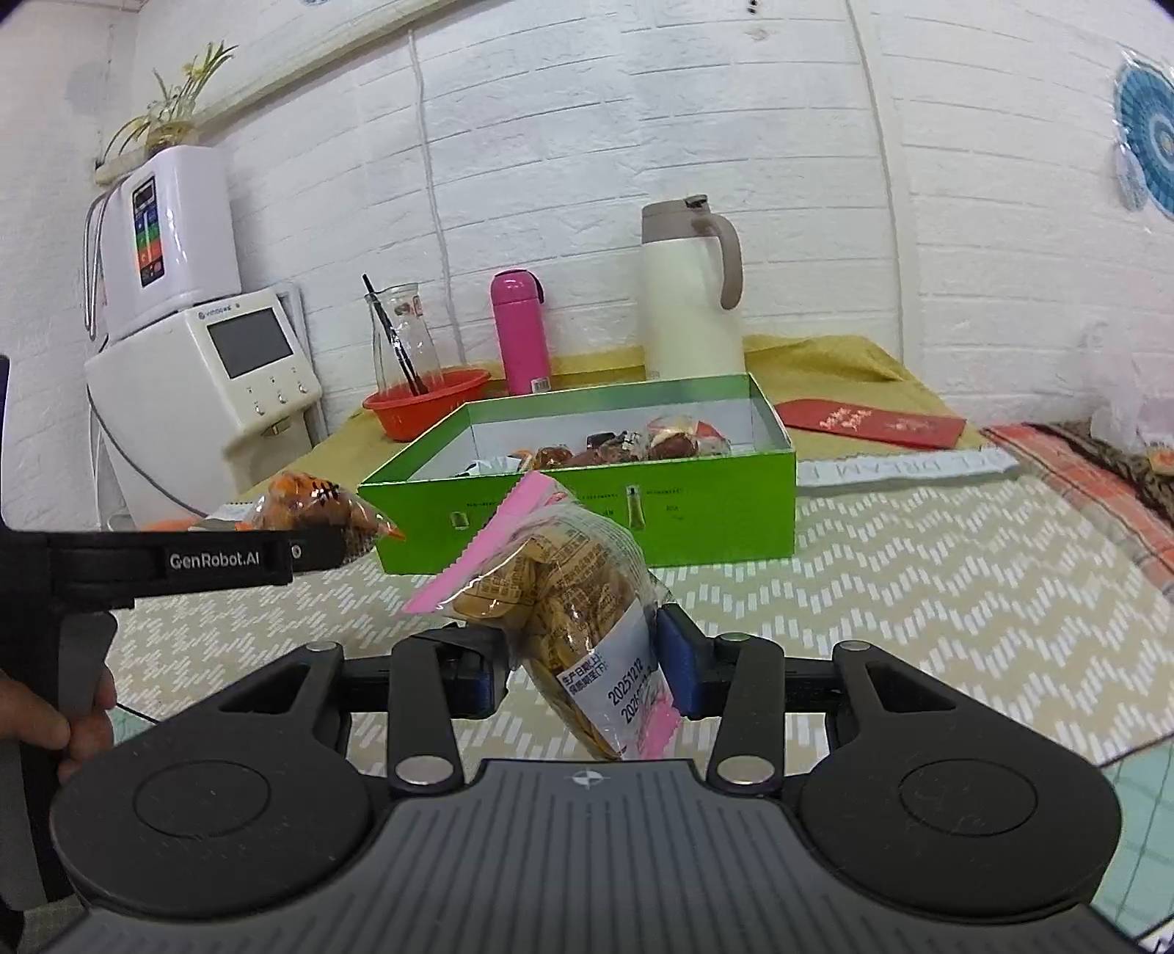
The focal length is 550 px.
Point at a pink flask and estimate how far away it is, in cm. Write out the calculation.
Pixel: (515, 293)
Endpoints: (498, 334), (543, 329)
Apparent size = √((543 - 498)² + (334 - 329)²) = 45 px
Real size ≈ 6.2 cm
Depth = focal length · real size / apparent size = 550 · 6.2 / 45 = 75.8 cm
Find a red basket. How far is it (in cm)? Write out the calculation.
Pixel: (405, 415)
Endpoints: (380, 422), (489, 380)
Apparent size = √((489 - 380)² + (422 - 380)²) = 117 px
Real size ≈ 15.9 cm
Depth = focal length · real size / apparent size = 550 · 15.9 / 117 = 74.7 cm
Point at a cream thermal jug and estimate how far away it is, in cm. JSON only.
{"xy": [690, 249], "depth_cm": 60.9}
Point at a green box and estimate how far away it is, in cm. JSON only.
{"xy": [690, 511], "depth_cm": 31.2}
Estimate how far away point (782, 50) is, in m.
0.566
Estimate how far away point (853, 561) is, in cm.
29.9
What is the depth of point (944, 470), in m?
0.385
